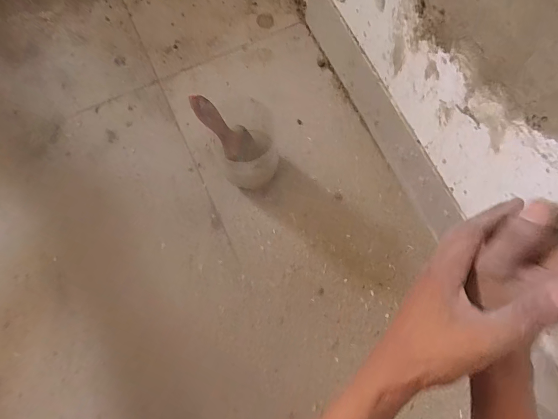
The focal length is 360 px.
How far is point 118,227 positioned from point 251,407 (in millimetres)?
311

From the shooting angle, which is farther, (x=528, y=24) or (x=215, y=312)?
(x=215, y=312)

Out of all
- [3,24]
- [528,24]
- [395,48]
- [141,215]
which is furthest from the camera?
[3,24]

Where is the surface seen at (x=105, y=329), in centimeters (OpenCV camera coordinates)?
(-23.7, 16.5, 49.8)

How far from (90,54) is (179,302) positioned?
0.43 m

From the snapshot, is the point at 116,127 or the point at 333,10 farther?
the point at 116,127

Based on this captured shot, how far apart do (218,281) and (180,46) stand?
39.2 centimetres

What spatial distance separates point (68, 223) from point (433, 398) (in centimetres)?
56.9

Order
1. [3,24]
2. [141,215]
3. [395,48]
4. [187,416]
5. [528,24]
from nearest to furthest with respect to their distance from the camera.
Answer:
[528,24] < [395,48] < [187,416] < [141,215] < [3,24]

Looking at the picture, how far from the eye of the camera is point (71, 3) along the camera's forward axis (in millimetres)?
625

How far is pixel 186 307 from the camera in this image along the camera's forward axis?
19.88 inches

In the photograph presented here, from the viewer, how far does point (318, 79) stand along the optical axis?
0.58 metres

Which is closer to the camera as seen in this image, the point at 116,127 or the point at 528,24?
the point at 528,24

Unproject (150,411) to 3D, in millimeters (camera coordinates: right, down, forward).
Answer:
(-167, 263, 475)

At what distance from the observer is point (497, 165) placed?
0.34 m

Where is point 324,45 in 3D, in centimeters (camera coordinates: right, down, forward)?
(7.4, -26.8, 58.5)

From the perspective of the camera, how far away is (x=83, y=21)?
61.4 centimetres

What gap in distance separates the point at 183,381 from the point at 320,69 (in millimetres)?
509

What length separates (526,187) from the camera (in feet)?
1.05

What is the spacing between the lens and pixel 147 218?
53.2cm

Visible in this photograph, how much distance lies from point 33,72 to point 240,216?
41.5 cm

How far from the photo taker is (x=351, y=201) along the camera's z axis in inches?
21.09

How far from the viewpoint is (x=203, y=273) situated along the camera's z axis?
51.1cm
